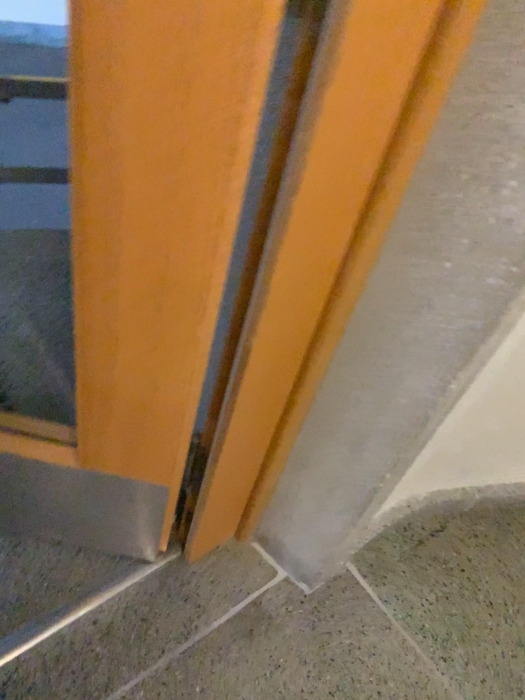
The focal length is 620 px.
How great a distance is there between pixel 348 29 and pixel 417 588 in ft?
3.89

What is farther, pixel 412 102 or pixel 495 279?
pixel 495 279

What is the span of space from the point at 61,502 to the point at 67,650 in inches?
10.5

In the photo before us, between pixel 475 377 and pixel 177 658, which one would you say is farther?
pixel 177 658

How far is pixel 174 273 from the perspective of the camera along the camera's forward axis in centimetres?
71

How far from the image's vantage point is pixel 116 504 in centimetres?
113

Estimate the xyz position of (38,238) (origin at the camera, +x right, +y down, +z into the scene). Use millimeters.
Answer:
(-664, -330, 1835)

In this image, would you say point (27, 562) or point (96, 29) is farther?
point (27, 562)

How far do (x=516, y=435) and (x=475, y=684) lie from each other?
51cm

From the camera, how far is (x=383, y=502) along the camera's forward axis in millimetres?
1046

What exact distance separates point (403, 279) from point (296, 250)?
15 cm

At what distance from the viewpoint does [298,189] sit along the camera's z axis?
25.0 inches

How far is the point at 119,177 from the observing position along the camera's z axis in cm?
61

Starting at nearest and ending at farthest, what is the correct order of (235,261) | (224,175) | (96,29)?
(96,29), (224,175), (235,261)

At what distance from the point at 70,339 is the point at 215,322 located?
781mm

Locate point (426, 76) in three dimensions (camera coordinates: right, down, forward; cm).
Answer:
(16, -27, 60)

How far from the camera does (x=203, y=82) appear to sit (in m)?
0.54

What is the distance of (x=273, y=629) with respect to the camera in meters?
1.24

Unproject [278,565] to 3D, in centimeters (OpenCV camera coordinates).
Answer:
(4, 46, 133)

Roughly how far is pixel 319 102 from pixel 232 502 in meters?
0.83

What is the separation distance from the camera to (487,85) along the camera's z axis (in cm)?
58

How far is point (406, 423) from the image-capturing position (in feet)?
2.89

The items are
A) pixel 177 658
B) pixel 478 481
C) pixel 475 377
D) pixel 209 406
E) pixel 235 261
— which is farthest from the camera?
pixel 478 481
